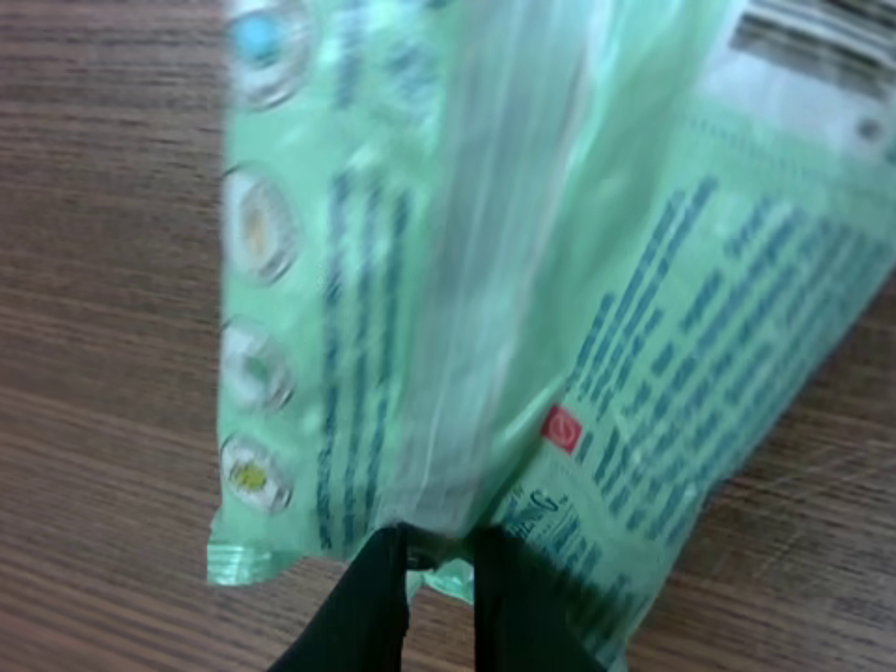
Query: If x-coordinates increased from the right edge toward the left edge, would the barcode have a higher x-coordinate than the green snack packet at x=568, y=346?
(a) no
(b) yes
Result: a
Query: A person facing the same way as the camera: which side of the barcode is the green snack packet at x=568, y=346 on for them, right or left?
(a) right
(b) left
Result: b
